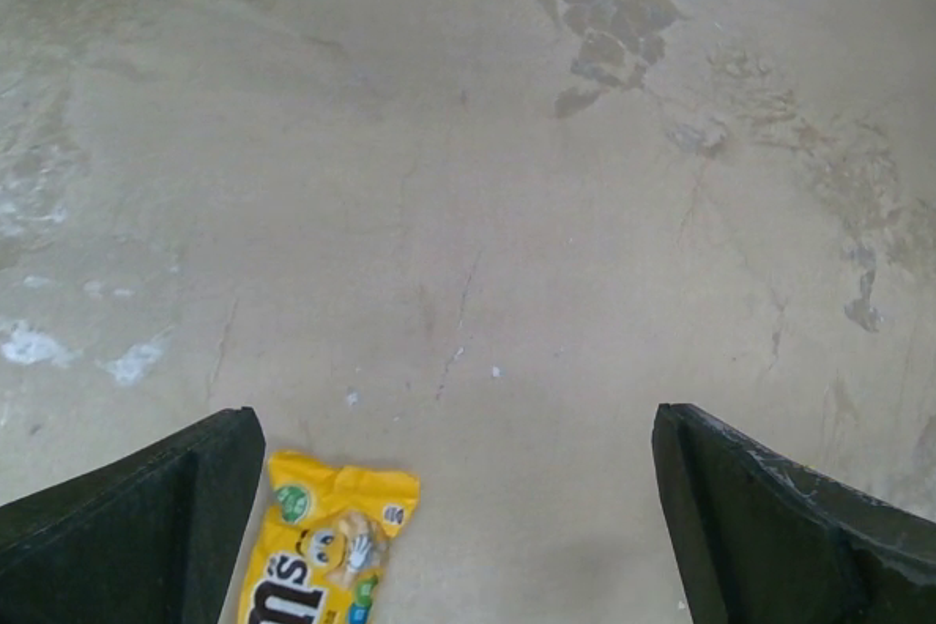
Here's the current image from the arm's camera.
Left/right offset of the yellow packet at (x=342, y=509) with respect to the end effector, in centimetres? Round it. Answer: 5 centimetres left.
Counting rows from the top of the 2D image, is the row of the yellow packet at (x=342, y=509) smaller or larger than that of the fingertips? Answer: Larger.
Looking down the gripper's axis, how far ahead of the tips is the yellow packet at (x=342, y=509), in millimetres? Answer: ~42 millimetres.
